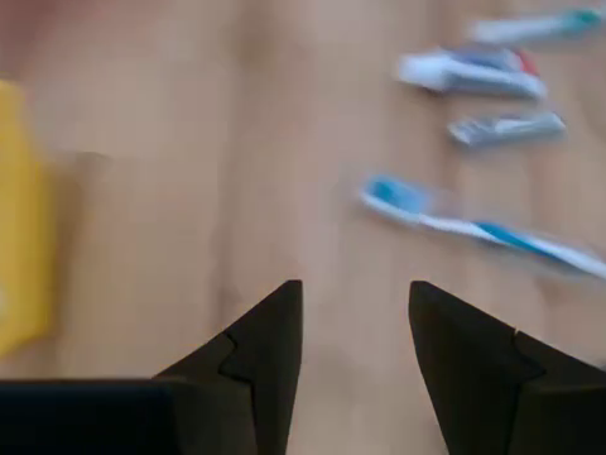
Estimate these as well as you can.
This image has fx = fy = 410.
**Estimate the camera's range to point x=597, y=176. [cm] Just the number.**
25.6

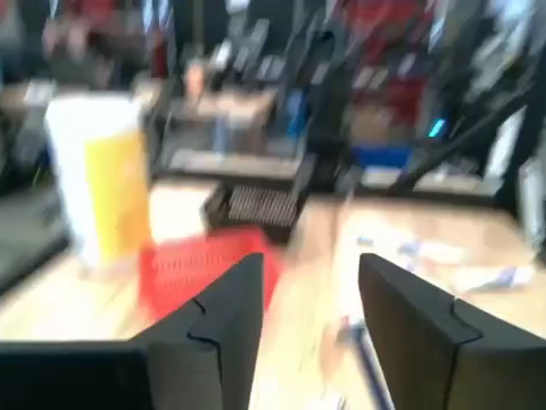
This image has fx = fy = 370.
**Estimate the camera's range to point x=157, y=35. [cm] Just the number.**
332.8

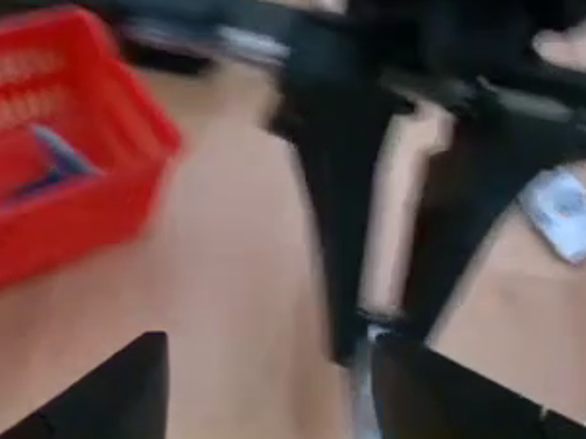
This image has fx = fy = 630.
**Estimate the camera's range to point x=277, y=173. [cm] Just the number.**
33.4

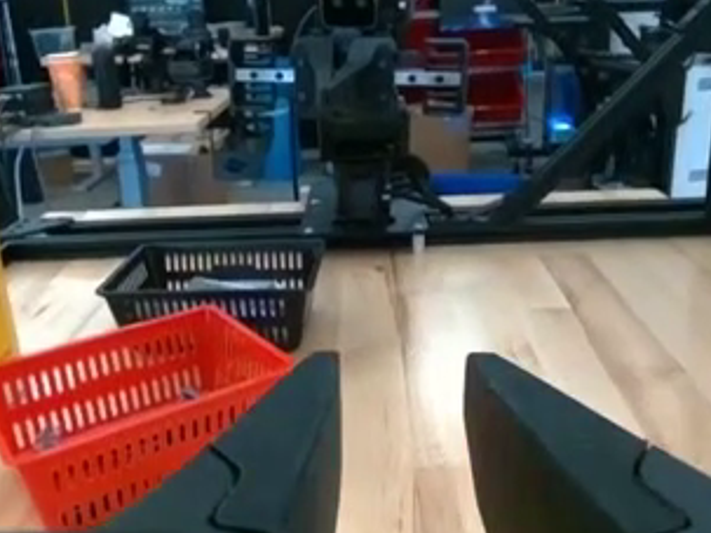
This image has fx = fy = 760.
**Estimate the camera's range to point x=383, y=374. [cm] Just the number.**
51.8

